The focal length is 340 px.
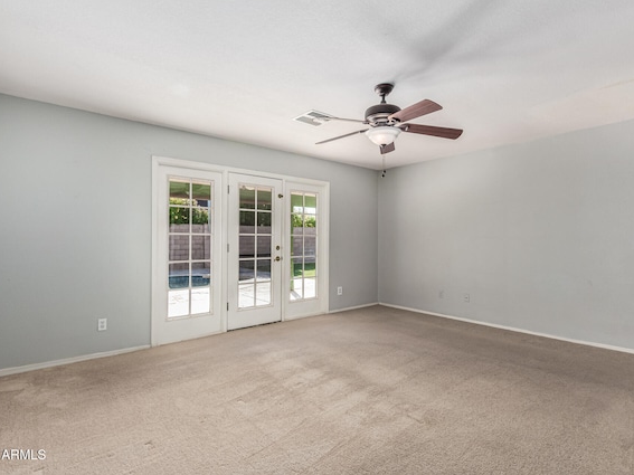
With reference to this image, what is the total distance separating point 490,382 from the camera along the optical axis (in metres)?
2.85

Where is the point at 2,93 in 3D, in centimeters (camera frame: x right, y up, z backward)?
(-281, 129, -309)

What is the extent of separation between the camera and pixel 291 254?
513cm

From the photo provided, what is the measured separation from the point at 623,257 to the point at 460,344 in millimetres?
2016

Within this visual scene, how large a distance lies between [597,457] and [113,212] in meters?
4.38

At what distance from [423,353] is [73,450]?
9.89 ft

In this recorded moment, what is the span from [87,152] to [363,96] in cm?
281

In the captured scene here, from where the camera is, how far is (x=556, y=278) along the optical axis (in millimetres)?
4138

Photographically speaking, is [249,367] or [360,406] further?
[249,367]

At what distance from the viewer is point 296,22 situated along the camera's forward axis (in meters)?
2.04

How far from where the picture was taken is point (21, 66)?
8.59ft

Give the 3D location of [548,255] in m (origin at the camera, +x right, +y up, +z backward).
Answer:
(2.93, -0.23, -4.21)

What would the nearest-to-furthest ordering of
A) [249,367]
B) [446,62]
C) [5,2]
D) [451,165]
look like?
[5,2] → [446,62] → [249,367] → [451,165]

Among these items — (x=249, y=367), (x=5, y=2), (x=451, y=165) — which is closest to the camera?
(x=5, y=2)

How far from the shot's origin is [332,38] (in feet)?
7.16

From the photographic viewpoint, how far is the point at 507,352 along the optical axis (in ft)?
11.9

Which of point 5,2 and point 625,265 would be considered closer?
point 5,2

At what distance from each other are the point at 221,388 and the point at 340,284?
3.20m

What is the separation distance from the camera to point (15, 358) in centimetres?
311

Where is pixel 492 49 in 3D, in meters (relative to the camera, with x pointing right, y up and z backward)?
(1.19, 1.28, -2.27)

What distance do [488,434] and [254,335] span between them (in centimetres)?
284

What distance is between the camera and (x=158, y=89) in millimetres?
2995

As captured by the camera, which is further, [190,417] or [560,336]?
[560,336]
